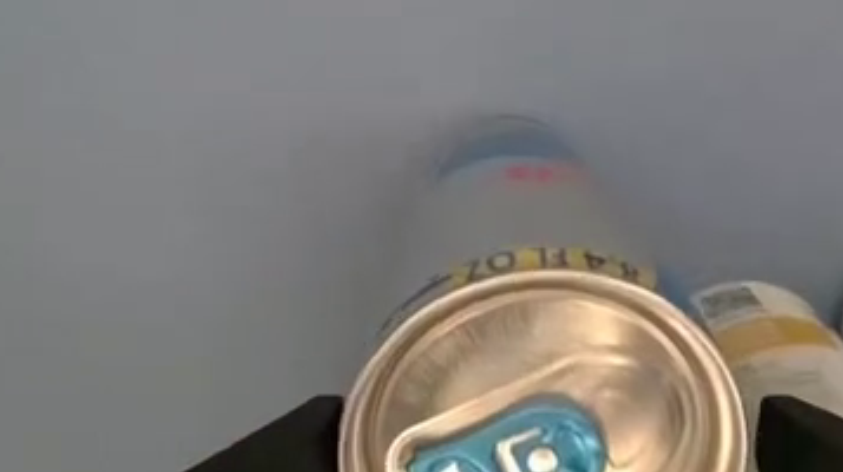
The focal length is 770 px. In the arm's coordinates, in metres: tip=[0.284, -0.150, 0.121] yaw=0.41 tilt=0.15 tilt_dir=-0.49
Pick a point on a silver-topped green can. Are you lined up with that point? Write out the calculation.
Silver-topped green can: at (544, 454)
Spot straight below the gripper: (555, 429)
Error right in the image ≈ -0.004 m
Error up in the image ≈ 0.006 m (measured parallel to the ground, though from here the point appears below the landing spot)
Image right, in the arm's axes = (cos(yaw), sin(yaw)) = (cos(0.41), sin(0.41)) = (0.917, 0.399)
Image up, in the arm's axes = (-sin(yaw), cos(yaw)) = (-0.399, 0.917)
Move = error right × image right + error up × image up = -0.004 × (0.917, 0.399) + 0.006 × (-0.399, 0.917) = (-0.006, 0.004) m
New position = tip + move = (0.284, -0.150) + (-0.006, 0.004) = (0.278, -0.146) m
Length of the move = √((-0.006)² + 0.004²) = 0.007 m
Lined up (within 0.02 m)? 0.007 < 0.02, so yes
